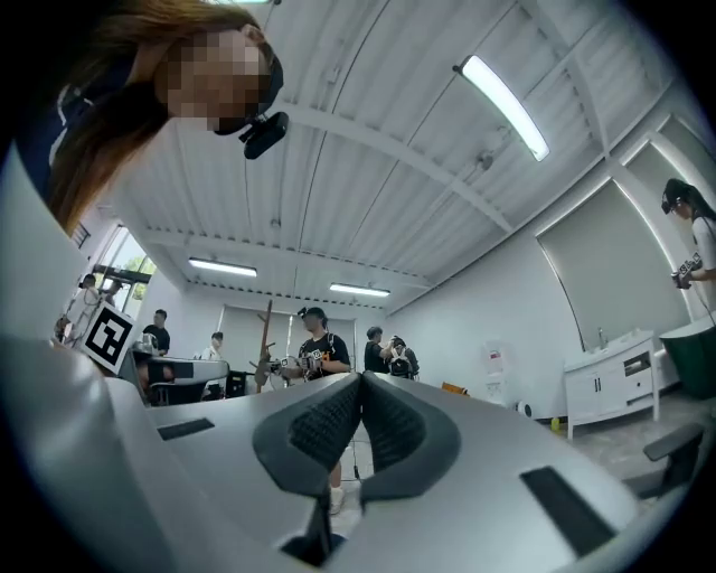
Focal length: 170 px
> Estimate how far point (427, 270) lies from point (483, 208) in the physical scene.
6.4 feet
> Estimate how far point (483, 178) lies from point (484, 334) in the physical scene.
8.5 feet
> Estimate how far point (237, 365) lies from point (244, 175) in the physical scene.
14.9 feet
